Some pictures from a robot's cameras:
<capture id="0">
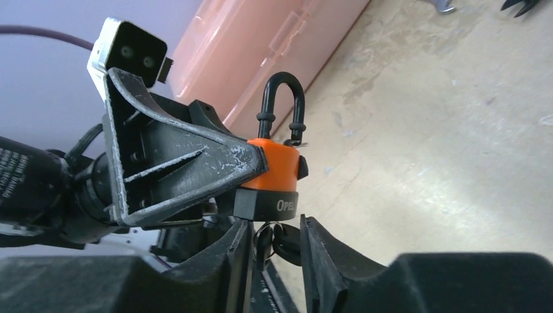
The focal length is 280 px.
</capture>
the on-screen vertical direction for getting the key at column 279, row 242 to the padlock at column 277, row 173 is up
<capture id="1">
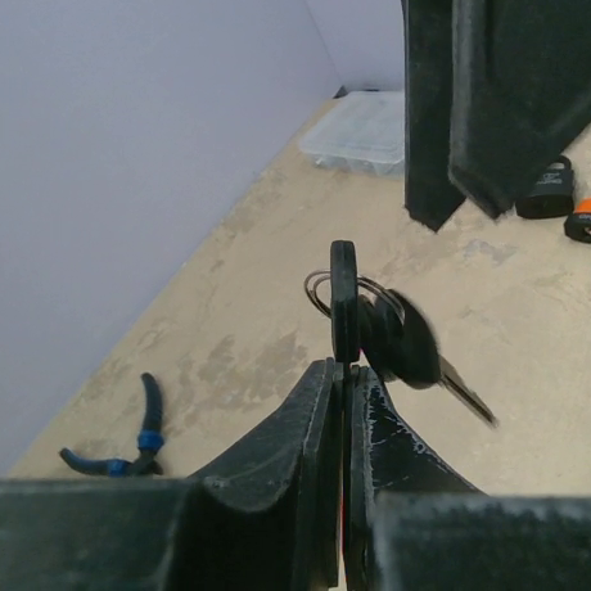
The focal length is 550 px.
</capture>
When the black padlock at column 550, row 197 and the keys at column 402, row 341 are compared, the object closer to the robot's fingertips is the keys.
